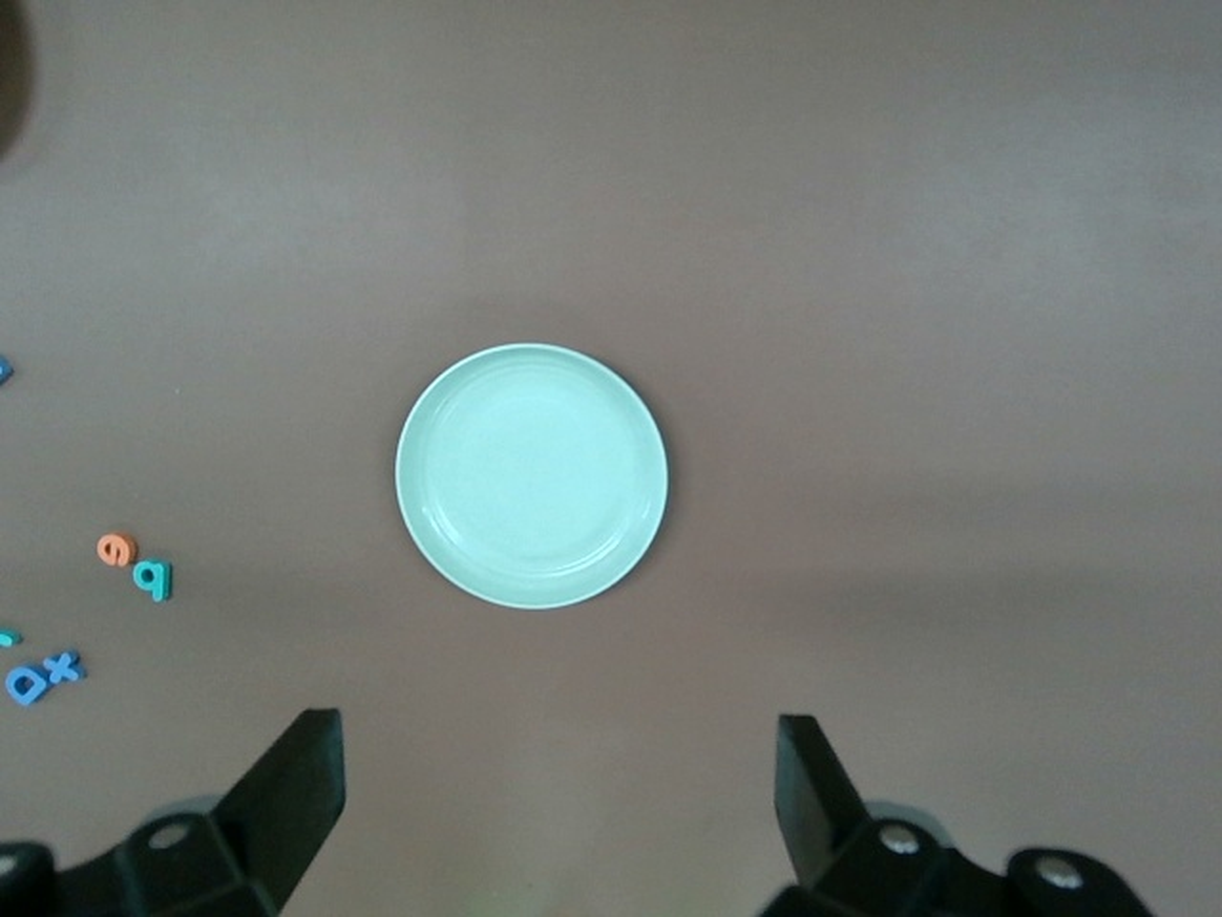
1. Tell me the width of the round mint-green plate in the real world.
Approximately 19.9 cm
